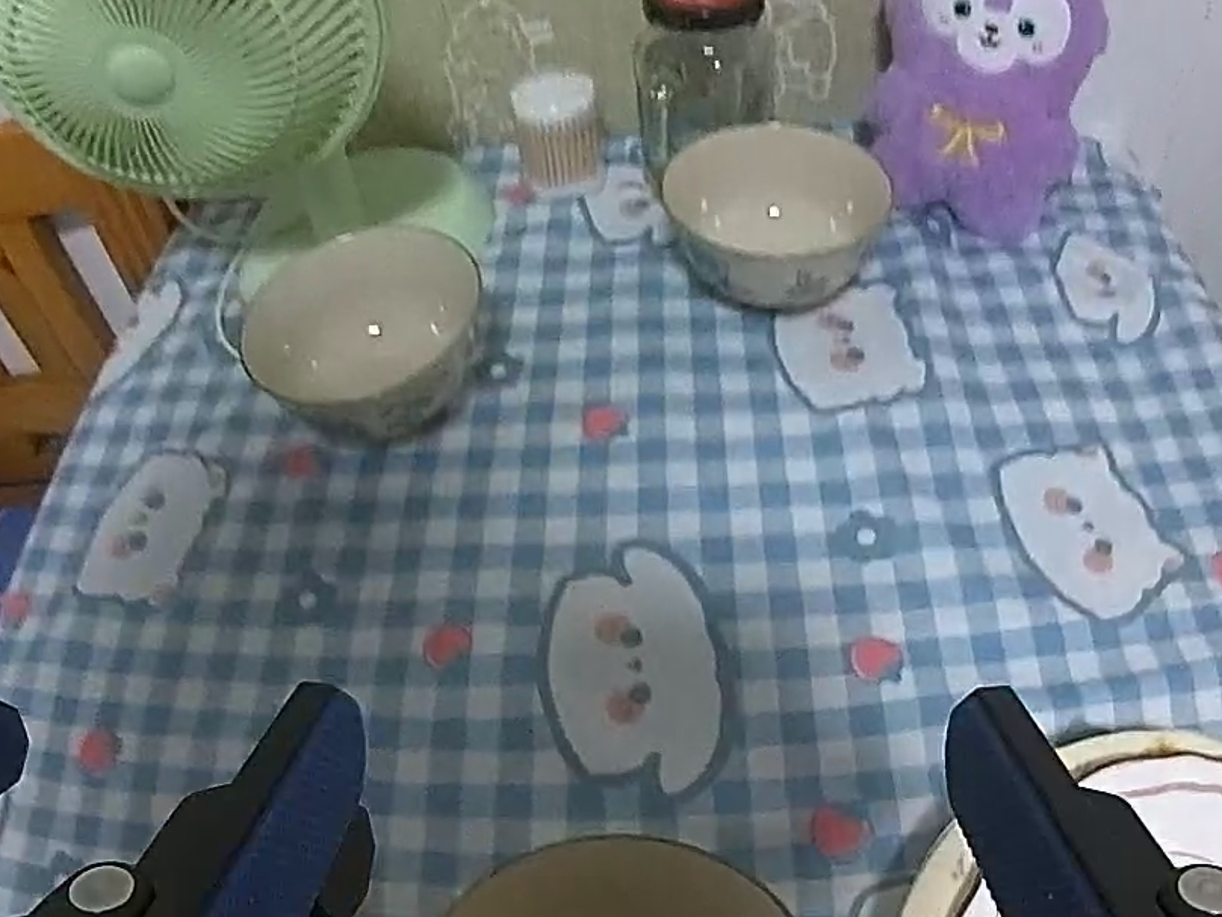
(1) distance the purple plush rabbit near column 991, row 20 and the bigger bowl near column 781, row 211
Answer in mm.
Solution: 172
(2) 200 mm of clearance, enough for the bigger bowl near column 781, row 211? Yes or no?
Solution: Yes.
